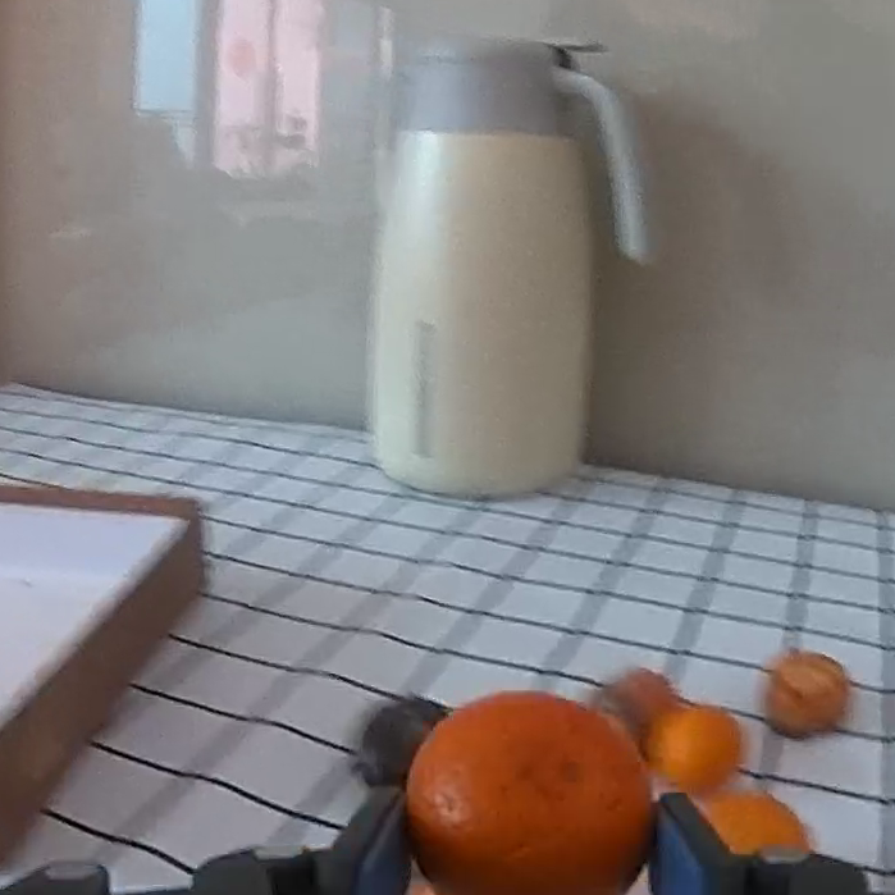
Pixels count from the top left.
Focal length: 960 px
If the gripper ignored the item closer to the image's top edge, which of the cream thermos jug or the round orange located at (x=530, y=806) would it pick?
The round orange
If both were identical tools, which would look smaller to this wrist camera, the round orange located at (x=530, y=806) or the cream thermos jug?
The cream thermos jug
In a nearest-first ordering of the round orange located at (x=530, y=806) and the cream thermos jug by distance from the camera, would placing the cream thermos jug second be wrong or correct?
Correct
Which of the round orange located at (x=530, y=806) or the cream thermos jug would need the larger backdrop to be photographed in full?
The cream thermos jug
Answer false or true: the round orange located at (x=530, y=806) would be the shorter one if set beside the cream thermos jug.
True
